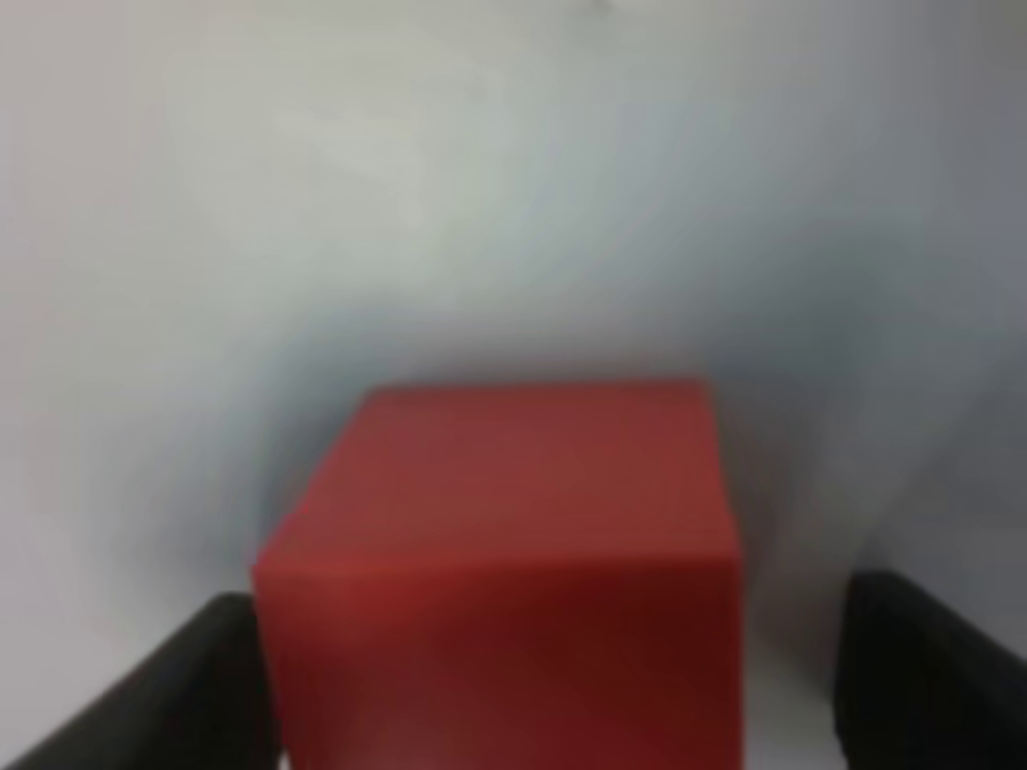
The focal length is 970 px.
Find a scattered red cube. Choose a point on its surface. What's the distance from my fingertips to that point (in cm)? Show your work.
Where the fingertips would meet: at (537, 629), depth ≈ 12.0 cm
Scattered red cube: at (506, 562), depth ≈ 7.7 cm
Forward = object depth − fingertip depth = 7.7 − 12.0 = -4.3 cm
Right of the fingertips ≈ -0.3 cm
Down from the fingertips ≈ -1.6 cm
Straight-line distance = √(forward² + right² + down²) = √((-4.3)² + (-0.3)² + (-1.6)²) = 4.6 cm
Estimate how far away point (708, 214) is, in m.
0.107
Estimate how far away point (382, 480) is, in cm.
9.0
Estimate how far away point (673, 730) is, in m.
0.081
